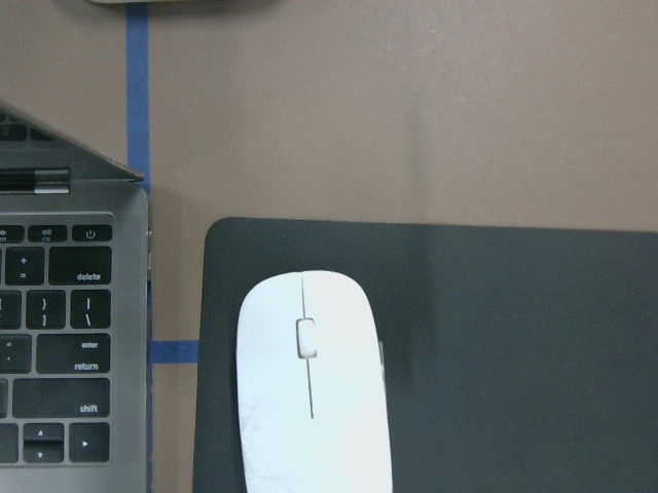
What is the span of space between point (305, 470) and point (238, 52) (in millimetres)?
176

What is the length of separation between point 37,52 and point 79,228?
0.272 ft

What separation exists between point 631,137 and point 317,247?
0.143 m

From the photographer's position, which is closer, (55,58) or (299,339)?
(299,339)

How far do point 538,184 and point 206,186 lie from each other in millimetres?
143

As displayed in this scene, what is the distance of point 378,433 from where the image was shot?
0.616ft

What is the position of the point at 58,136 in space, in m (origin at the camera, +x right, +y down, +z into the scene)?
(-0.078, -0.033, 0.138)

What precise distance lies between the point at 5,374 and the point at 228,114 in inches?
5.65

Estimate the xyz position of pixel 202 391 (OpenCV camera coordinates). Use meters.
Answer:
(-0.054, 0.061, 0.204)

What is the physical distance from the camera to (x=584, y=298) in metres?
0.203

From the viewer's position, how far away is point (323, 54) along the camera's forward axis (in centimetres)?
20.7

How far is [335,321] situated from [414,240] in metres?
0.049

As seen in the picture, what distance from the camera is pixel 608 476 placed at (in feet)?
0.661

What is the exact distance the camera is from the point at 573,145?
0.204 m

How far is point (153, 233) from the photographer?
20.8 centimetres

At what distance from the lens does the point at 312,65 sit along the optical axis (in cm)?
20.7

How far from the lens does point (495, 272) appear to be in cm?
20.4

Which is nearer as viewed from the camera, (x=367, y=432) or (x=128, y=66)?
(x=367, y=432)

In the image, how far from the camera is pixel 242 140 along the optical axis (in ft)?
0.681

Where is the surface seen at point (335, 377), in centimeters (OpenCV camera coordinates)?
(0.3, 5.1, 18.8)
